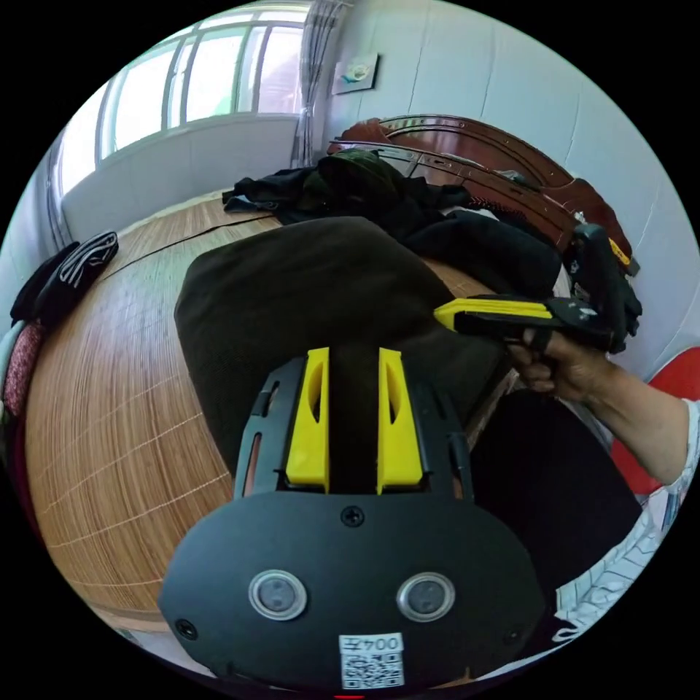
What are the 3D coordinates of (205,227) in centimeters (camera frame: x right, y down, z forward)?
(-57.0, -50.2, 57.9)

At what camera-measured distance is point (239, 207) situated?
2.205 ft

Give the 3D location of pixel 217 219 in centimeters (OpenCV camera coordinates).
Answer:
(-56.6, -57.6, 63.3)

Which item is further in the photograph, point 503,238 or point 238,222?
point 238,222

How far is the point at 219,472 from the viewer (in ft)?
0.598

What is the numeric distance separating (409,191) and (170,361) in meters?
0.783

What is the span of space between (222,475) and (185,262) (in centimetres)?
56.7

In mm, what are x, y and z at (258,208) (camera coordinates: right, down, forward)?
(-393, -618, 670)

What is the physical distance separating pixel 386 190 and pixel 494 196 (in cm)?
89.2

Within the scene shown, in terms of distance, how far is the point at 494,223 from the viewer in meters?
0.432

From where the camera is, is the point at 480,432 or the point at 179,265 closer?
the point at 480,432

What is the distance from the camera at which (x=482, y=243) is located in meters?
0.453

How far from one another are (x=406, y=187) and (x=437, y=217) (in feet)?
0.483

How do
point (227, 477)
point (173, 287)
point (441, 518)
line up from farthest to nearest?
point (173, 287) → point (227, 477) → point (441, 518)

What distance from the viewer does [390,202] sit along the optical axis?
20.66 inches

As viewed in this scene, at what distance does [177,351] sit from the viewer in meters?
0.263

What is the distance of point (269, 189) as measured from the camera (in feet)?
2.068

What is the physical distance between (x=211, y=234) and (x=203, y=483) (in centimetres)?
75.1

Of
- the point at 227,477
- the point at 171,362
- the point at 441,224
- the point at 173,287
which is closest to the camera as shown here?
the point at 227,477

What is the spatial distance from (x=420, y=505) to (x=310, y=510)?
3.1 cm

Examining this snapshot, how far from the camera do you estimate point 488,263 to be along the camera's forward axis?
479 millimetres

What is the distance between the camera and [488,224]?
1.421 ft
